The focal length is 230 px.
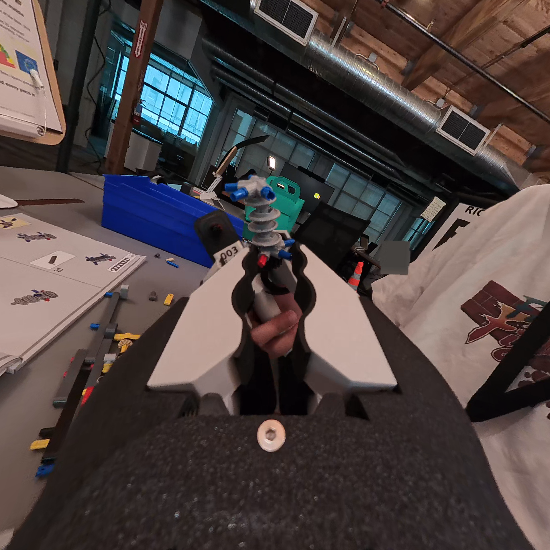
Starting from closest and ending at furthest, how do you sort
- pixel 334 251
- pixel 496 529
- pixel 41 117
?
1. pixel 496 529
2. pixel 41 117
3. pixel 334 251

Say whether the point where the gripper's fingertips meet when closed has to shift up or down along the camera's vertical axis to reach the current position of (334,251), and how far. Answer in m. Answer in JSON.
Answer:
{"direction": "up", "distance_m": 0.122}

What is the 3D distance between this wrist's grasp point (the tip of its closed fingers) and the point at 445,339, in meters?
0.257

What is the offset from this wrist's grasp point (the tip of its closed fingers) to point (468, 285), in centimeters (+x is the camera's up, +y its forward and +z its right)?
(-2.8, 13.7, 24.2)

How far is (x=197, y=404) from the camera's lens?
0.206ft

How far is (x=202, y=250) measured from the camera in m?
0.507

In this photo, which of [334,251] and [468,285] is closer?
[468,285]

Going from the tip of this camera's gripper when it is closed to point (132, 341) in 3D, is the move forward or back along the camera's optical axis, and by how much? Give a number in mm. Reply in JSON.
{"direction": "forward", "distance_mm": 91}

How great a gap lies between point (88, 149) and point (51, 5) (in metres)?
1.842

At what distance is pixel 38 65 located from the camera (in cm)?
36.1

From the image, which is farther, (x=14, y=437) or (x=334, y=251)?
(x=334, y=251)

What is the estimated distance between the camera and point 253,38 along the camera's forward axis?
3964 mm

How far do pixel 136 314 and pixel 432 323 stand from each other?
1.261 ft

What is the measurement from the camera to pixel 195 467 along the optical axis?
0.148ft

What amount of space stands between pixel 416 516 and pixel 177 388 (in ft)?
0.186

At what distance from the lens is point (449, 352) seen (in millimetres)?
268

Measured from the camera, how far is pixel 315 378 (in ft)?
0.229

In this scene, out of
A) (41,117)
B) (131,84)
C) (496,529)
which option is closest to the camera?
(496,529)

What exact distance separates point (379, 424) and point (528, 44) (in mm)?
4426

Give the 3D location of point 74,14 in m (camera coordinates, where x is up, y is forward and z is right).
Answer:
(3.952, 3.504, -3.047)

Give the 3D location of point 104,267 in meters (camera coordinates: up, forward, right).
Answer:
(0.011, 0.349, -0.257)

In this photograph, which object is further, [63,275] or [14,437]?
[63,275]

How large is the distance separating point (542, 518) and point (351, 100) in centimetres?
536.0

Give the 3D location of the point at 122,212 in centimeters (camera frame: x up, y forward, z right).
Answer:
(12.4, 46.0, -30.4)

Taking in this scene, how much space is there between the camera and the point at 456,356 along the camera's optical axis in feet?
0.853

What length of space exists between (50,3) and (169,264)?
5.393m

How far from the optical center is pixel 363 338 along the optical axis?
7.8cm
